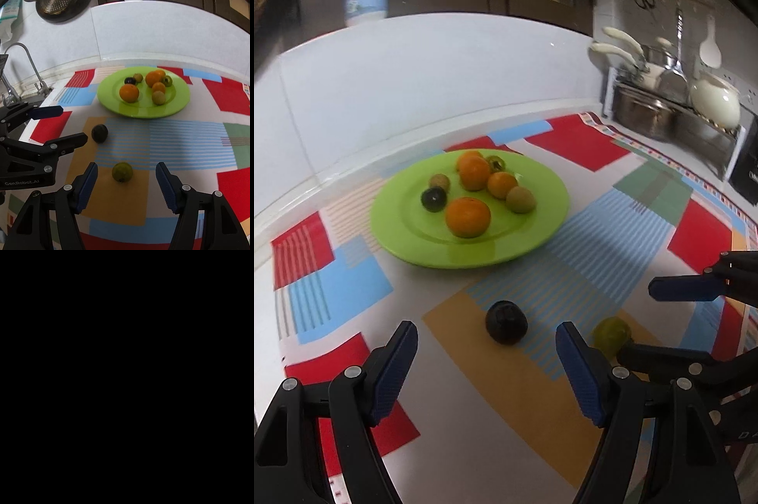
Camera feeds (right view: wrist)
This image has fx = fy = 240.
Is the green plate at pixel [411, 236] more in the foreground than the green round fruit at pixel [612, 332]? No.
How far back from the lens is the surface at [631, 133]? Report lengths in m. 0.50 meters.
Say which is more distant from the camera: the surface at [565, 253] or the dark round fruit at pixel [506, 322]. The surface at [565, 253].
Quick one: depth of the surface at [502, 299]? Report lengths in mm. 185 millimeters.
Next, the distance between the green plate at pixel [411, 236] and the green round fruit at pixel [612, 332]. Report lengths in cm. 19 centimeters.
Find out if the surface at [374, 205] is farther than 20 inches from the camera No.
